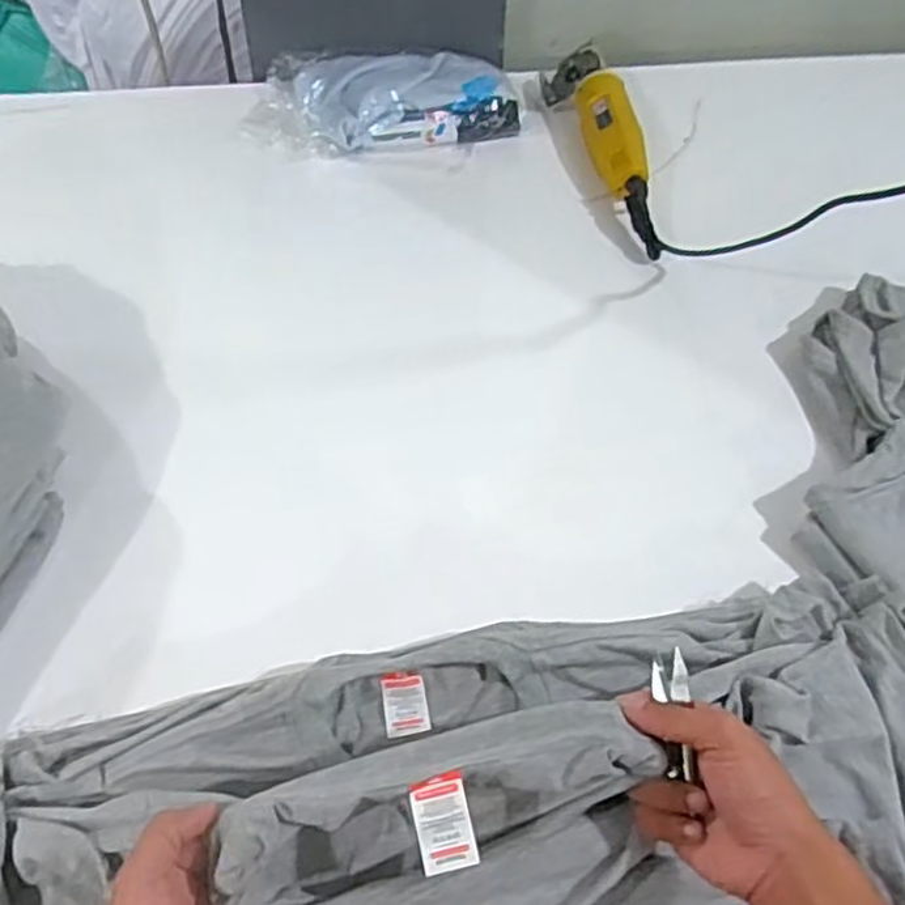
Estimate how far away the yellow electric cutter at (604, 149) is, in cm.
99.3
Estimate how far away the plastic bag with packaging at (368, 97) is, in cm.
102.3
